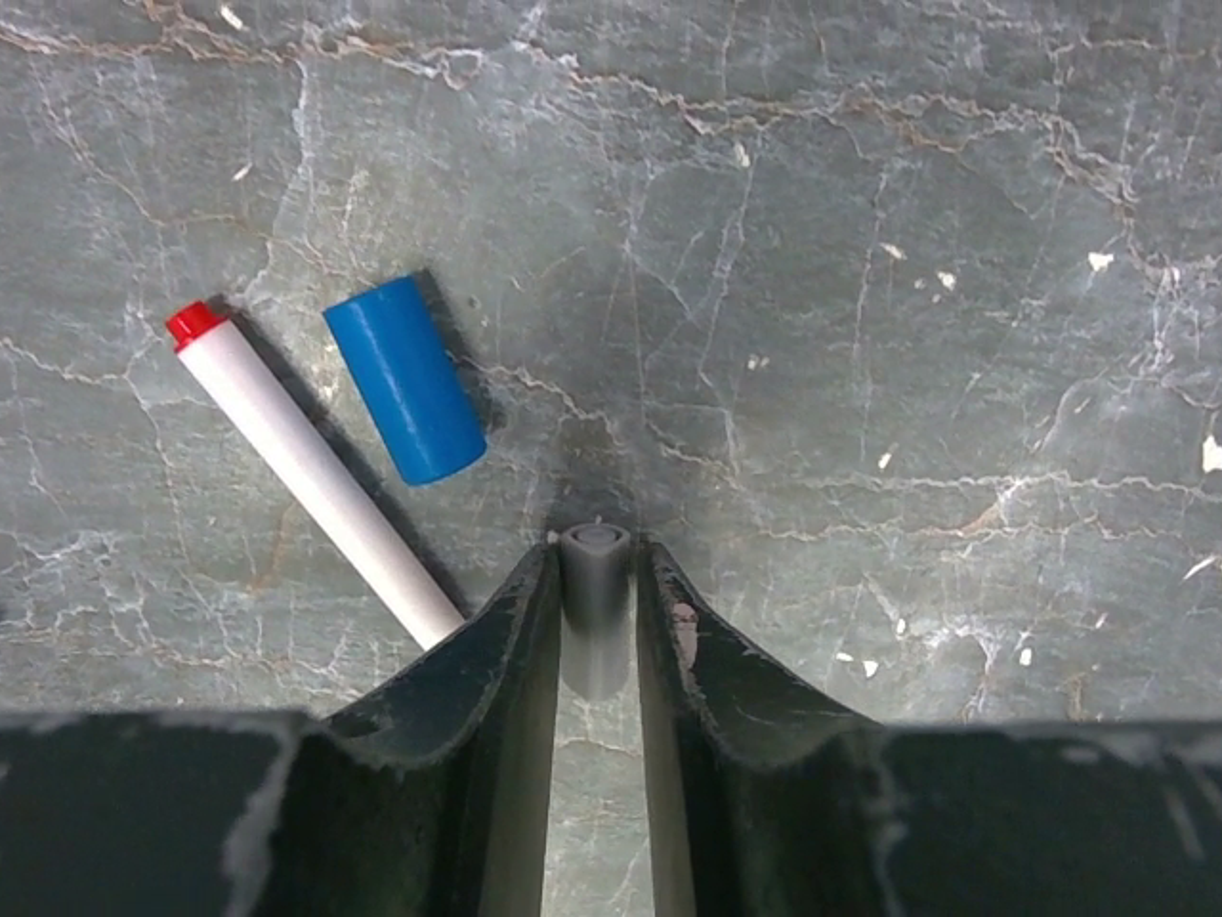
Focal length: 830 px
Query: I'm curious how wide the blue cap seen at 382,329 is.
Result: 0.015 m wide.
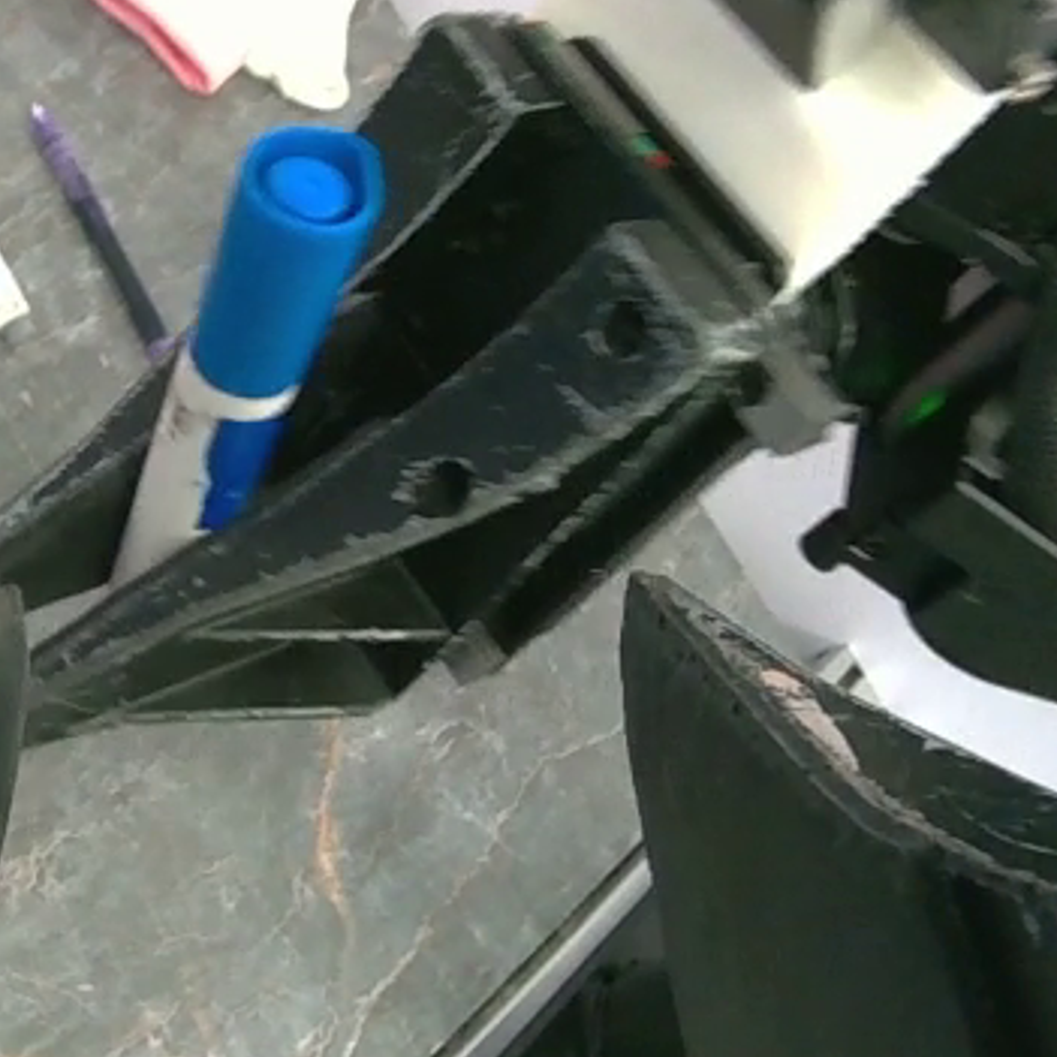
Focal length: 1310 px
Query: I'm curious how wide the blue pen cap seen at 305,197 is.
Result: 0.015 m wide.
